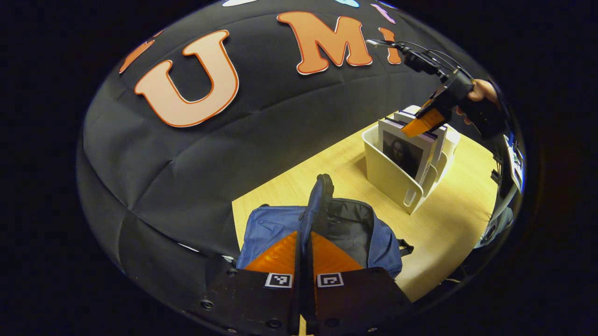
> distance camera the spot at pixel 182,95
280 millimetres.
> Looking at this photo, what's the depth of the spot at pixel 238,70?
298 millimetres.
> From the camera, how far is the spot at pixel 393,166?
315 millimetres.
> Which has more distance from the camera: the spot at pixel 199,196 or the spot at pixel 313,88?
The spot at pixel 199,196.
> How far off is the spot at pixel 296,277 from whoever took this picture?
66 millimetres.
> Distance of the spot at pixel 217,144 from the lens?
451 millimetres.
